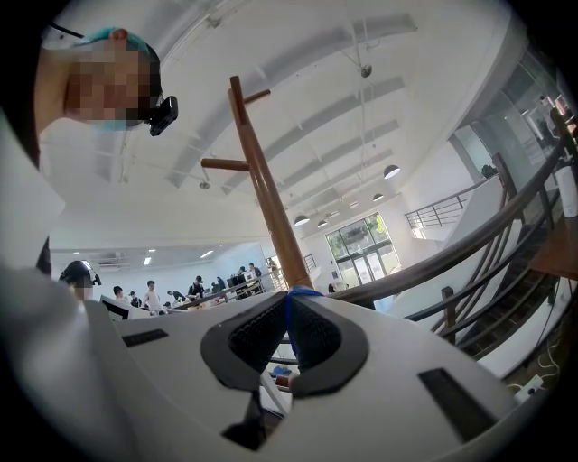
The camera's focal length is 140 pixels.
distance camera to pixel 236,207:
4.5 metres.
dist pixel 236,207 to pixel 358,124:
4.5 metres.
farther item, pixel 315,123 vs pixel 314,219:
Pixel 314,219.
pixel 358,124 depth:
2.8 metres.
